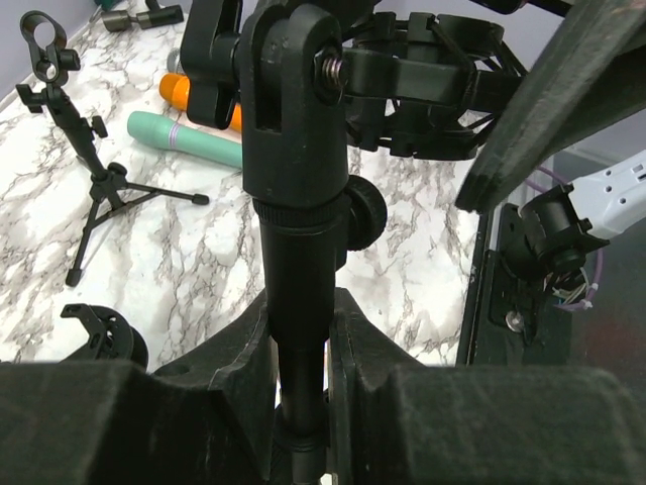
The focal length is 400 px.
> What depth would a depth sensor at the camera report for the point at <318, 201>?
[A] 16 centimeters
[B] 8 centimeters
[B]
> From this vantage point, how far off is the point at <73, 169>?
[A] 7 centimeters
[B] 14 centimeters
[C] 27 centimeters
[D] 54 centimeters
[D]
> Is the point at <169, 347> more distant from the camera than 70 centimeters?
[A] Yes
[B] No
[B]
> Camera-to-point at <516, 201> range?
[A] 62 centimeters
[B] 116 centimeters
[A]
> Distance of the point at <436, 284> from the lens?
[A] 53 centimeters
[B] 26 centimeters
[A]
